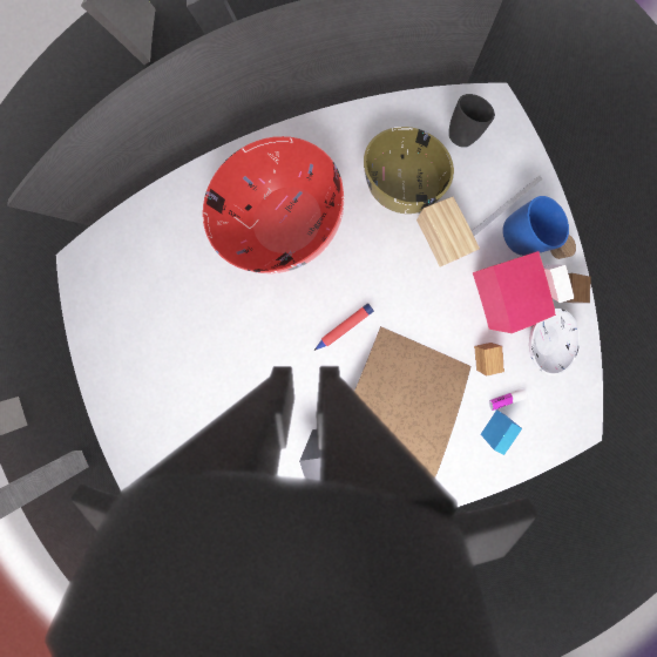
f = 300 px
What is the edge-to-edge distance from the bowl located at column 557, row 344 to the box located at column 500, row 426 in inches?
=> 3.5
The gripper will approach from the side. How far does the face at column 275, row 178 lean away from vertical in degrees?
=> 41
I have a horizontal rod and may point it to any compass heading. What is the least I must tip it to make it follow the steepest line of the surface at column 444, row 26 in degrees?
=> 90
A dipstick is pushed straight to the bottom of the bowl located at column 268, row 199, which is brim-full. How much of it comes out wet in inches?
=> 3.6
